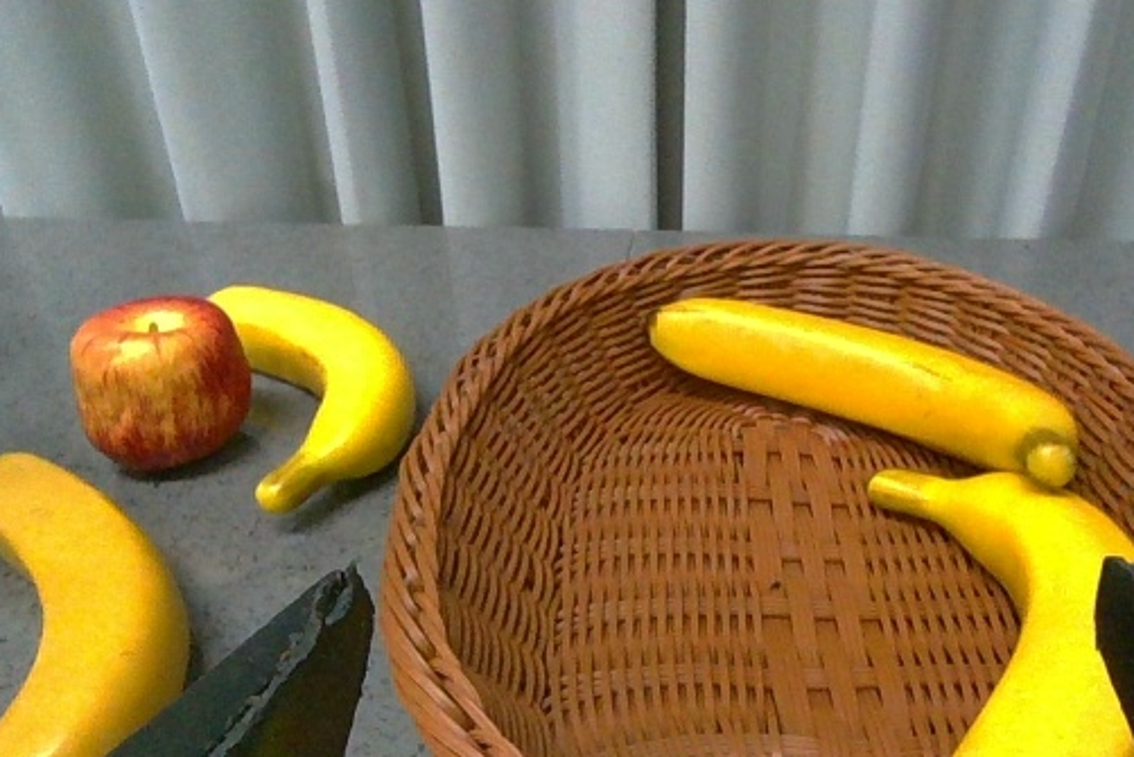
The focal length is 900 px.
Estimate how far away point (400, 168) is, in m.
0.639
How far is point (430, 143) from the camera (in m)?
0.638
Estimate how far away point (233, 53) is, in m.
0.601
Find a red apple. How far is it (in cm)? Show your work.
Position in the image: (159, 362)
Endpoints: (141, 299), (182, 461)
Span in the image = √((182 - 141)² + (461 - 299)²) = 167 px
Real span ≈ 7.1 cm
Depth = focal length · real span / span in the image = 900 · 7.1 / 167 = 38.3 cm
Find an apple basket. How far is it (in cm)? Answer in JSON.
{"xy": [694, 676], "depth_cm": 27.3}
